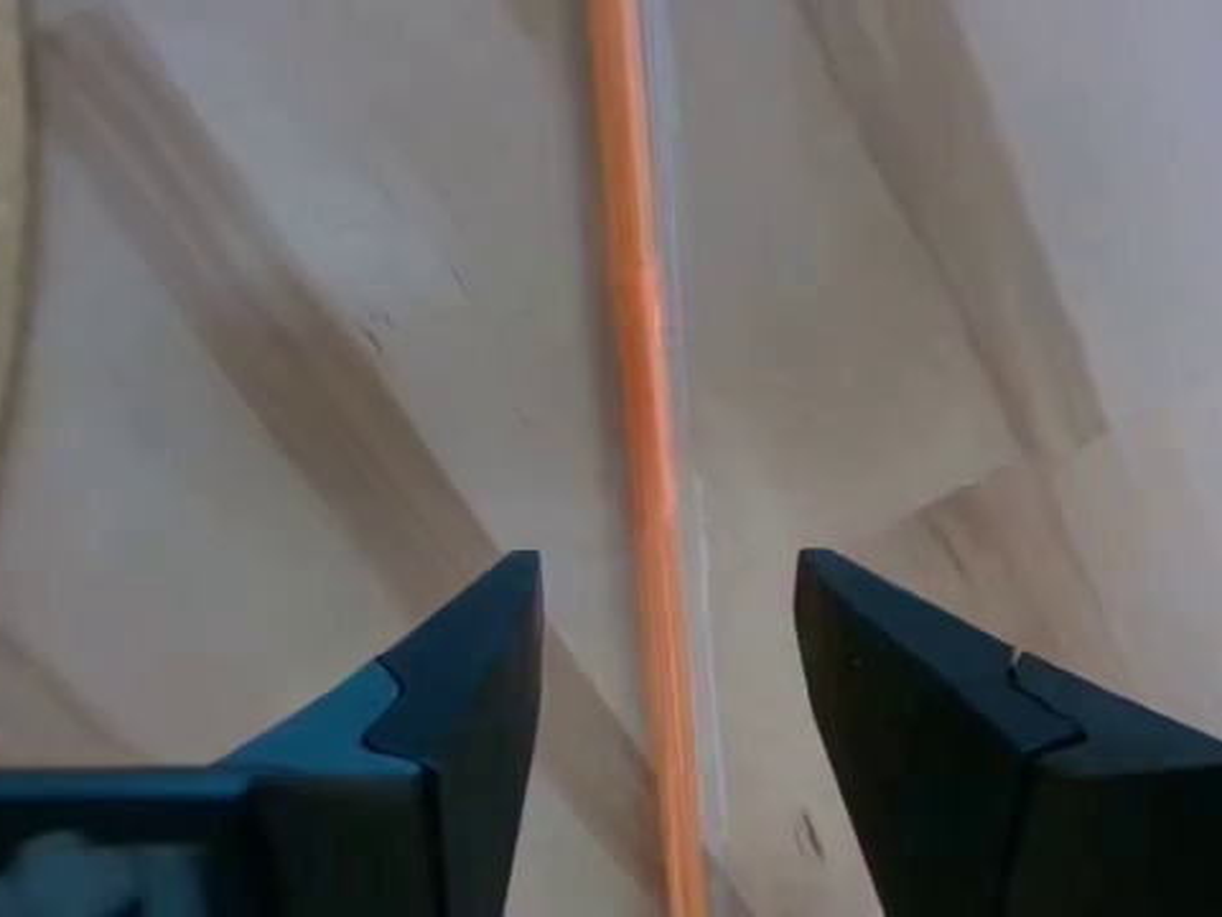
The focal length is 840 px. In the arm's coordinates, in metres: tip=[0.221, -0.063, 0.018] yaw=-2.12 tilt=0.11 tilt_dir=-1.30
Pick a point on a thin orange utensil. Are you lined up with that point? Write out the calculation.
Thin orange utensil: at (637, 434)
Where the gripper would land: (656, 514)
Offset right in the image ≈ -0.003 m
Offset up in the image ≈ 0.015 m
Image right, in the arm's axes = (cos(yaw), sin(yaw)) = (cos(-2.12), sin(-2.12)) = (-0.522, -0.853)
Image up, in the arm's axes = (-sin(yaw), cos(yaw)) = (0.853, -0.522)
Move = offset right · image right + offset up · image up = -0.003 · (-0.522, -0.853) + 0.015 · (0.853, -0.522) = (0.014, -0.005) m
Target = tip + move = (0.221, -0.063) + (0.014, -0.005) = (0.235, -0.068) m
Length of the move = √(0.014² + (-0.005)²) = 0.015 m
Lined up (within 0.02 m)? 0.015 < 0.02, so yes
